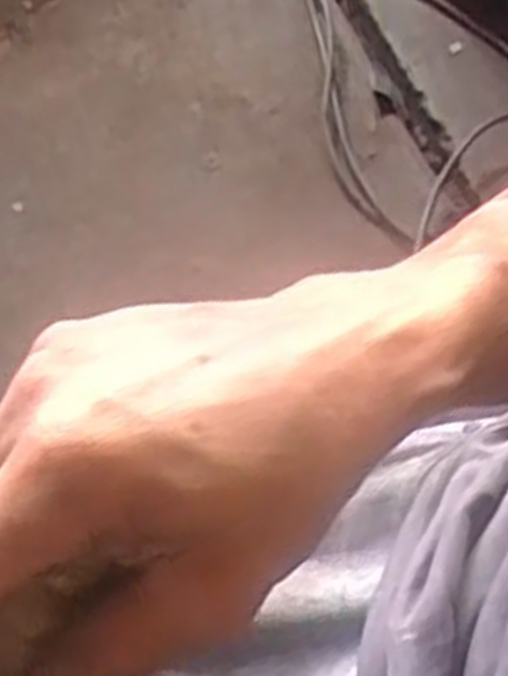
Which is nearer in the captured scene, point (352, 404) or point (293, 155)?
point (352, 404)

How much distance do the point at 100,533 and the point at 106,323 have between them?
5.6 centimetres

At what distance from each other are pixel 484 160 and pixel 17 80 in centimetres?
39.1

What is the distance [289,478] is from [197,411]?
0.088ft

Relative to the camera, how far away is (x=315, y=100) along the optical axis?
973mm

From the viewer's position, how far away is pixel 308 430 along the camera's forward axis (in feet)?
0.88

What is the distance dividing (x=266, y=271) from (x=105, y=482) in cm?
64.6

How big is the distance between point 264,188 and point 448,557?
1.660 ft

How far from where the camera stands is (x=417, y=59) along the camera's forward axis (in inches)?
39.48

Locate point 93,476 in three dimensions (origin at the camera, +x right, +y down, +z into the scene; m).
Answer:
(-0.034, 0.029, 0.247)

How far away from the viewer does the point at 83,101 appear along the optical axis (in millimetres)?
978

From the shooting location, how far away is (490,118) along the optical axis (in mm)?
943

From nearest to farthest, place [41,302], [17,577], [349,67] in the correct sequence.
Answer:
[17,577] → [41,302] → [349,67]

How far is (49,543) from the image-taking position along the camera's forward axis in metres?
0.25

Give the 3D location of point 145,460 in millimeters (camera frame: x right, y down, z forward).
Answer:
(-23, 26, 250)

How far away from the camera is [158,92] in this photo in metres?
0.99

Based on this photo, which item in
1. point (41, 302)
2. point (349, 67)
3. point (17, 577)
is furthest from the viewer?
point (349, 67)

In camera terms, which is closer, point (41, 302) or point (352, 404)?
point (352, 404)

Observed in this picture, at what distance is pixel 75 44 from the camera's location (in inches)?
39.12

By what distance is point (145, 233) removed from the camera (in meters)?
0.90

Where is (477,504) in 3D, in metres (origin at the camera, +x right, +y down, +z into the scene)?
(0.093, 0.069, 0.479)

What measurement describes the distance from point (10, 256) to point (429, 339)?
25.29 inches
